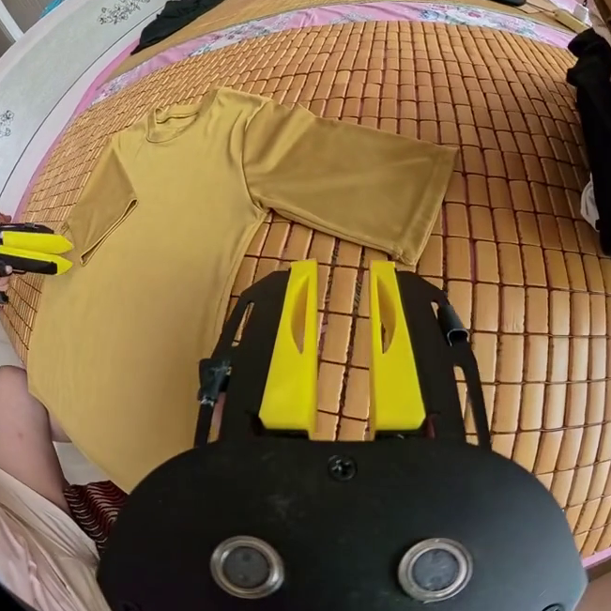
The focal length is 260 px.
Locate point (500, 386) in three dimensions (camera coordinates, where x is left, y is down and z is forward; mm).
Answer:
(-132, 62, 148)

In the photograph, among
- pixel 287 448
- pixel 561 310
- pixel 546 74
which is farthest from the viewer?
pixel 546 74

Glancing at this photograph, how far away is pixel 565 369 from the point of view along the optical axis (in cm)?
13.2

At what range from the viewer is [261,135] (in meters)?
0.265

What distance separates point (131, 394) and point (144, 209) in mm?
221

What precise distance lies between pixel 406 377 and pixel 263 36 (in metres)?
0.656

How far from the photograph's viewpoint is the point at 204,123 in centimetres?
30.9

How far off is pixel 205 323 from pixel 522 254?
0.891 feet

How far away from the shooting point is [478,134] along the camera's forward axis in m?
0.191

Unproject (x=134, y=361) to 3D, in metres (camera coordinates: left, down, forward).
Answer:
(0.175, 0.062, 0.241)

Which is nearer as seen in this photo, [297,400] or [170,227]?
[297,400]

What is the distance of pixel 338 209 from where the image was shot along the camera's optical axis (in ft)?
0.698

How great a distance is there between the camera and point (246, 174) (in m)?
0.257

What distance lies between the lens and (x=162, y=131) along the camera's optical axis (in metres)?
0.339

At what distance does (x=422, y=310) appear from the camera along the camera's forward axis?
0.085 m

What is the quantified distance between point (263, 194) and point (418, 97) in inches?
8.44

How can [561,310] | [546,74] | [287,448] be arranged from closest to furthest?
[287,448] → [561,310] → [546,74]

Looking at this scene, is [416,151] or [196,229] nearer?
[416,151]

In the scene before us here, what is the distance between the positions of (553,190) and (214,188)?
351mm

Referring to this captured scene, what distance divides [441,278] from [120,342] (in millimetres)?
318

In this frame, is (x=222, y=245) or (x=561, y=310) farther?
(x=222, y=245)

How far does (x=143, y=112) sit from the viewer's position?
39.6 cm

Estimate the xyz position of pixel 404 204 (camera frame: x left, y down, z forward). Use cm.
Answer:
(-8.1, -8.3, 19.6)
